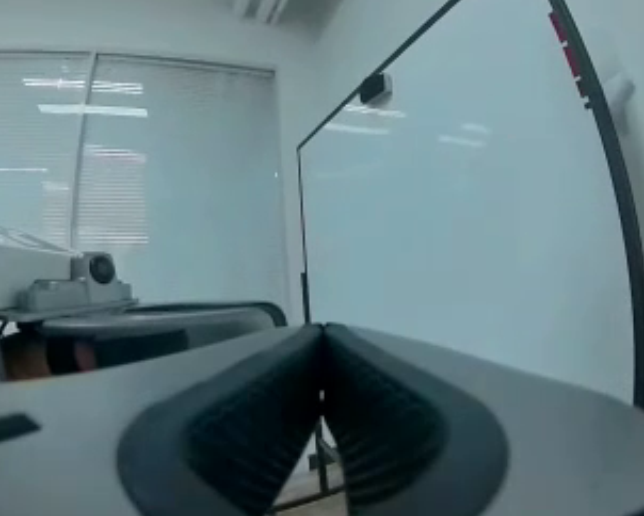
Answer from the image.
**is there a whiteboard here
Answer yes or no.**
Yes.

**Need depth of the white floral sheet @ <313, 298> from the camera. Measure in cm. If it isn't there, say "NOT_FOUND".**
NOT_FOUND

